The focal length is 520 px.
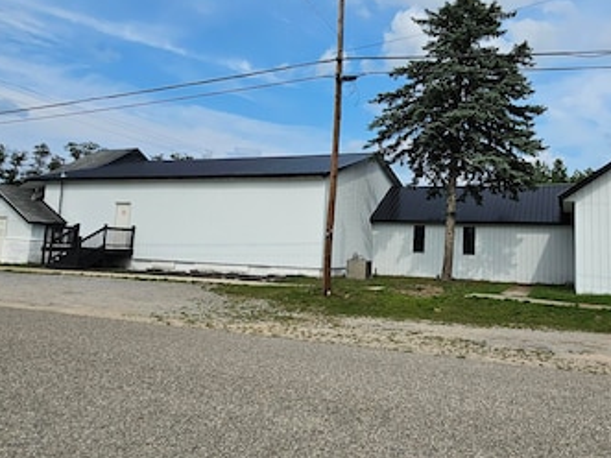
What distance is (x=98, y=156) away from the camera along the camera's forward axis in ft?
116

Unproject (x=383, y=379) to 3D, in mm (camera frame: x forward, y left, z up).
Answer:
(6256, -971, -1766)

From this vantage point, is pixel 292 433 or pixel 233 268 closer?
pixel 292 433

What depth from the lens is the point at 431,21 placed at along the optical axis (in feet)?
63.2

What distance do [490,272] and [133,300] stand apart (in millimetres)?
14164

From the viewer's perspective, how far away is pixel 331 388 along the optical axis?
5878 mm

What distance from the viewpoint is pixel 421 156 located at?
783 inches

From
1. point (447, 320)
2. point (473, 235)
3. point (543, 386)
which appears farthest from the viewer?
point (473, 235)

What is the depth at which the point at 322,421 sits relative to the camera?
4794 millimetres

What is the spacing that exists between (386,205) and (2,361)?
19.9 m

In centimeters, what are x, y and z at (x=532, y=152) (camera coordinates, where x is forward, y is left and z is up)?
(1811, -859, 287)

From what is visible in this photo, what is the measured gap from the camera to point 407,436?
4.37m

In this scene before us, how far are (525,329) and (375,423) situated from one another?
6.61m

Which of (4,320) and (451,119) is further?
(451,119)

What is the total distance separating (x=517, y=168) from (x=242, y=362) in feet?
48.3

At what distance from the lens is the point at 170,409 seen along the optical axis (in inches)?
207

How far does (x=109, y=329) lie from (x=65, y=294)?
6.07 metres

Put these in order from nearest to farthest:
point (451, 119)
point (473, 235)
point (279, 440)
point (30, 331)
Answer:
1. point (279, 440)
2. point (30, 331)
3. point (451, 119)
4. point (473, 235)

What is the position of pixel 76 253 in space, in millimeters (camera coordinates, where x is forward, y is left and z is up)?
(25251, 9632, -931)

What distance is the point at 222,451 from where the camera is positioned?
4.20 metres

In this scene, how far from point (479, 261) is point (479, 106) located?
7.05 m

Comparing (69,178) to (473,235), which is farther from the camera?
(69,178)

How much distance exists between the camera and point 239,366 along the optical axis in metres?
6.97
